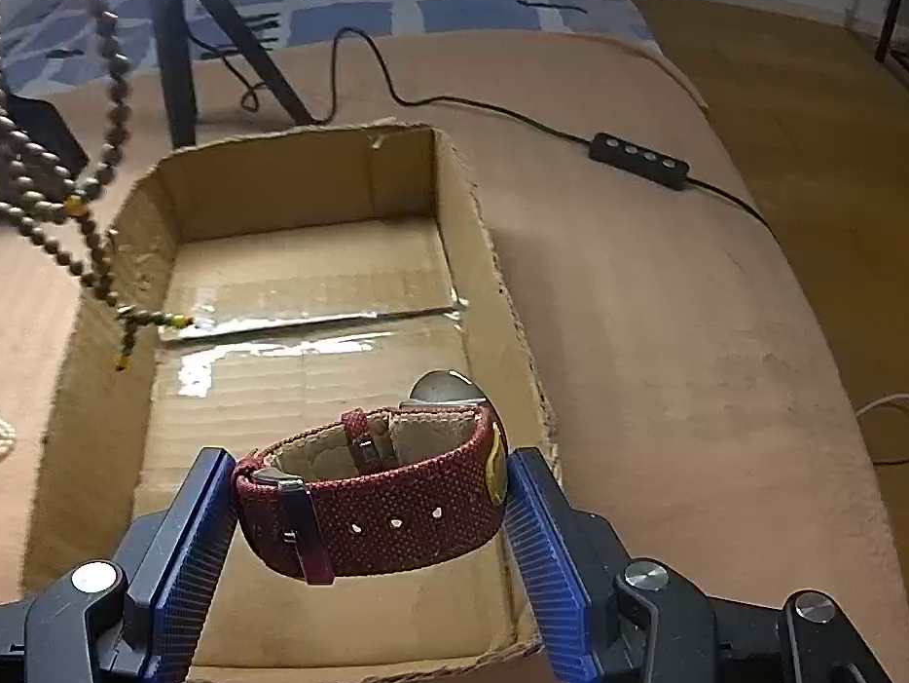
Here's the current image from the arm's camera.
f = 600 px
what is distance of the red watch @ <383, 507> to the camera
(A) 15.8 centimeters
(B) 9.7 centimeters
B
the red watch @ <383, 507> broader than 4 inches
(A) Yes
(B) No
B
